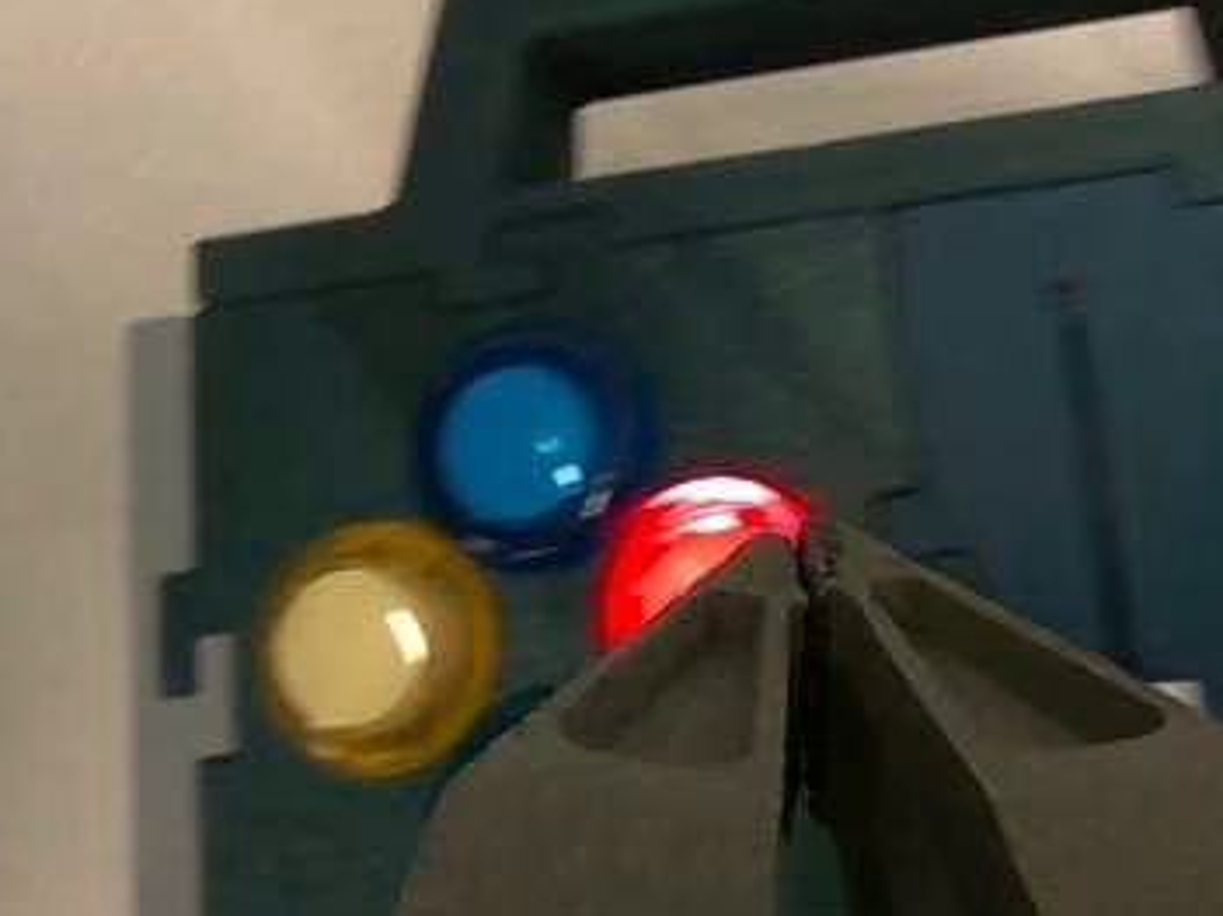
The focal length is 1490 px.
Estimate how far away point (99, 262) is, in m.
0.313
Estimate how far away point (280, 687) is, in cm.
18.8
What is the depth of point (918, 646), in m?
0.107
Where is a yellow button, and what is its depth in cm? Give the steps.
Location: (381, 614)
Edge pixels: (376, 524), (376, 774)
Apparent size = 774 - 524 = 250 px
True size ~ 3.2 cm
Distance = focal length * true size / apparent size = 1490 * 3.2 / 250 = 19.1 cm
